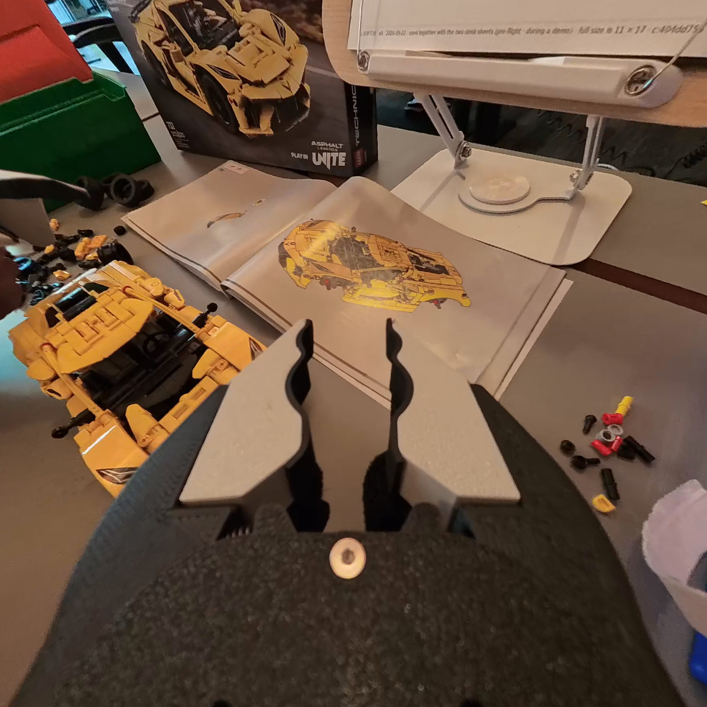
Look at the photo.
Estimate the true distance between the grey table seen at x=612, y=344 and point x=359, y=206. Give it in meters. Around 0.253 m.
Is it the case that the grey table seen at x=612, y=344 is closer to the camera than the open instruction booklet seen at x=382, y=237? yes
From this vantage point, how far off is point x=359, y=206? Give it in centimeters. 31.0 cm, roughly.
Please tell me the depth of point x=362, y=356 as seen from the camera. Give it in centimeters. The camera is 24.4 cm from point x=362, y=356.
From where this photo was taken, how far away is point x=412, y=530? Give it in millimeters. The depth is 57 mm.
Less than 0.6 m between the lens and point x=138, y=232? yes
